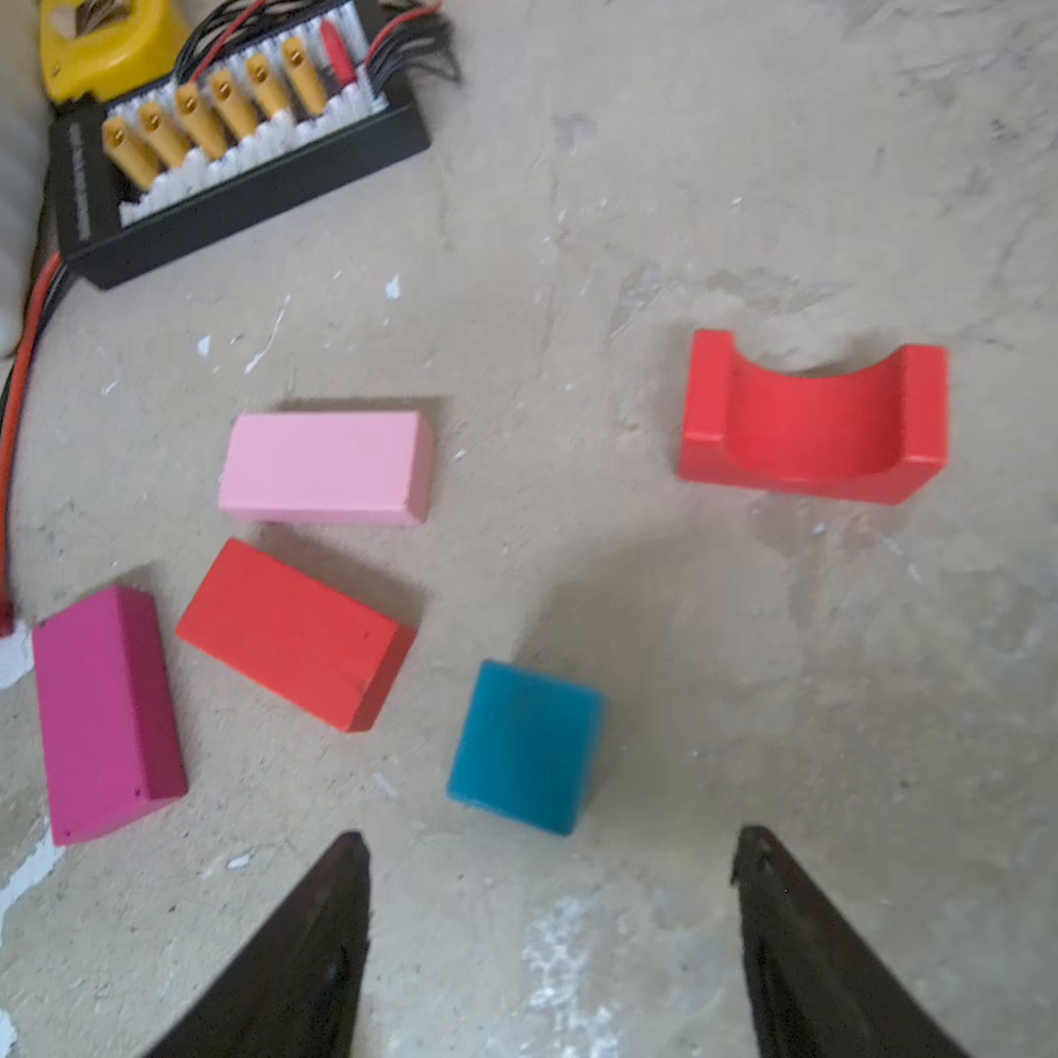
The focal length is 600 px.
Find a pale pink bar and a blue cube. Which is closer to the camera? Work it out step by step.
Pale pink bar: at (325, 466), depth ≈ 17.5 cm
Blue cube: at (524, 747), depth ≈ 14.4 cm
Compare the depths: 14.4 < 17.5
Closer to the camera: blue cube
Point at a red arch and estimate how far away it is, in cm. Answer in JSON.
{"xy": [811, 422], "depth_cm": 15.9}
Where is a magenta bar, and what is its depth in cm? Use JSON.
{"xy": [105, 714], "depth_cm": 16.4}
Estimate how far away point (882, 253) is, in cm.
18.6
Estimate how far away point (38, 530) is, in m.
0.20
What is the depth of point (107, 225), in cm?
21.4
